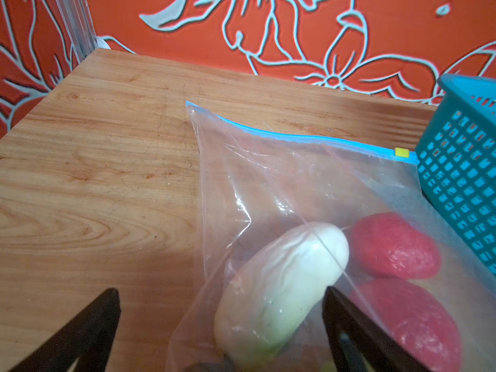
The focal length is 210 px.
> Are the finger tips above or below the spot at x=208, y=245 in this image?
Below
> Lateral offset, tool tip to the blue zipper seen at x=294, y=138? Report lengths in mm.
Right by 112 mm
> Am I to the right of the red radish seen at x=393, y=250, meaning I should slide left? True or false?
False
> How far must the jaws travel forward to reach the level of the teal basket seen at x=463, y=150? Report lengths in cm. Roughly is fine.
About 14 cm
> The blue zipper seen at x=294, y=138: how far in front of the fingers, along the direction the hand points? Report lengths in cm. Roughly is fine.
About 23 cm
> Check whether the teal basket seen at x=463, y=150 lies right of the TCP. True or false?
True
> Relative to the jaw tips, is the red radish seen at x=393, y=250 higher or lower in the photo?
Higher
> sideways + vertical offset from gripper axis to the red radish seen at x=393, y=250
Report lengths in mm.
Right by 154 mm / down by 46 mm
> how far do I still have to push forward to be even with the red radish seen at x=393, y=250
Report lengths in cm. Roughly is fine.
About 7 cm
